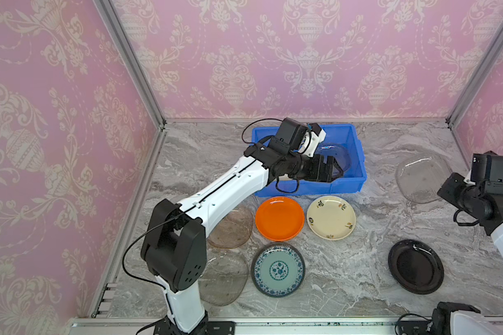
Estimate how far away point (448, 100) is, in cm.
119.9
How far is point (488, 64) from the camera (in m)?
1.024
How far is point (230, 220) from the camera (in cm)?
96.3
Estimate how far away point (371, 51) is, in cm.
103.1
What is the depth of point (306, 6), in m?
0.915
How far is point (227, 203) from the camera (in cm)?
52.2
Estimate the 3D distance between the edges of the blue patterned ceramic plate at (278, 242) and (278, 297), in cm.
14.7
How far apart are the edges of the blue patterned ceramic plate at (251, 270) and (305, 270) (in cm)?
15.2
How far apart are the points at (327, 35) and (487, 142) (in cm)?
66.8
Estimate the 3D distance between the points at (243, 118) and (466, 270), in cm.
93.0
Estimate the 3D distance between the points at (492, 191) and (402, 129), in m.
0.658
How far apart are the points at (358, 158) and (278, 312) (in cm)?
51.3
